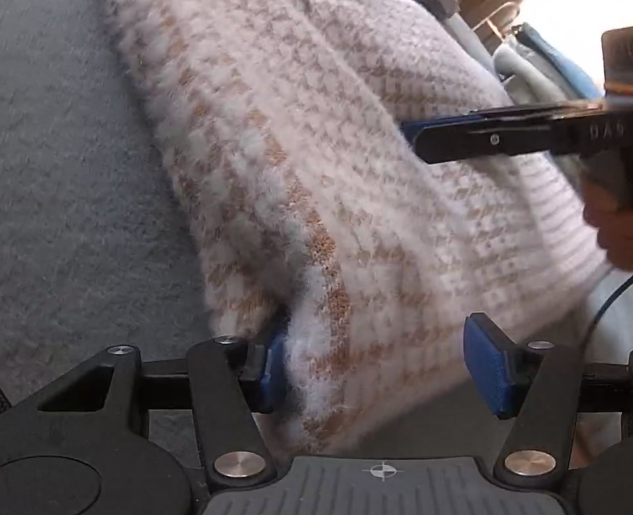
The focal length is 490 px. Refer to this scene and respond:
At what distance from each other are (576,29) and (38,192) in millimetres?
2074

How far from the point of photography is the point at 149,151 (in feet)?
0.60

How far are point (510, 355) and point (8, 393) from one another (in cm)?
12.4

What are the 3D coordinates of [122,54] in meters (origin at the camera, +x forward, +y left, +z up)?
(0.183, 0.085, 0.082)

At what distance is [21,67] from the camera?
150 millimetres

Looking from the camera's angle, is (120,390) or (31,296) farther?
(31,296)

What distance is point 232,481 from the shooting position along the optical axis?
0.205ft

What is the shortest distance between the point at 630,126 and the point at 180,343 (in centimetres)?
24.2

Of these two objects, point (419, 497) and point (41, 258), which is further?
point (41, 258)

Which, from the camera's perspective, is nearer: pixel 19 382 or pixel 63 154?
pixel 19 382

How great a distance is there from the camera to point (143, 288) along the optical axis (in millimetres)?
155

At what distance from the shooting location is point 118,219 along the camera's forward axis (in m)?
0.16

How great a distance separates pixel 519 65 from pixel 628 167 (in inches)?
24.40

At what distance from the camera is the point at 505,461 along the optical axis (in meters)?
0.06

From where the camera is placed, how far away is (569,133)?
22.8cm

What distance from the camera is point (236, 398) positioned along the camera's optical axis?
3.29 inches

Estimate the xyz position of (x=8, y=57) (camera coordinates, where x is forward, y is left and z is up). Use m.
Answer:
(0.147, 0.119, 0.070)
